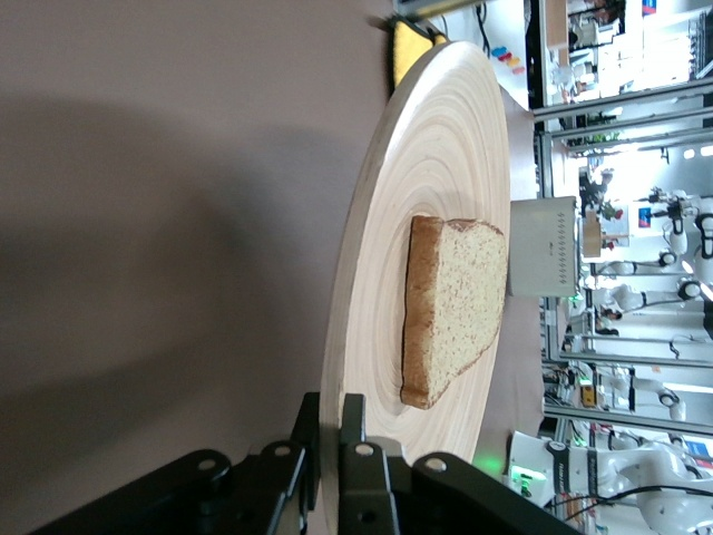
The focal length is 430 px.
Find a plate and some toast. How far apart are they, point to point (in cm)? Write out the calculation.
Plate: at (433, 167), depth ≈ 26.3 cm
Toast: at (451, 307), depth ≈ 28.0 cm
Offset in the image plane ≈ 8.7 cm
Depth offset = 28.0 - 26.3 = 1.7 cm
Distance = sqrt(offset in the image plane^2 + depth offset^2) = sqrt(8.7^2 + 1.7^2) = 8.9 cm
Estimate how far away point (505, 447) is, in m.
1.116
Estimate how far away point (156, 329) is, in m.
0.255
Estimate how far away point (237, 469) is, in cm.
11.8
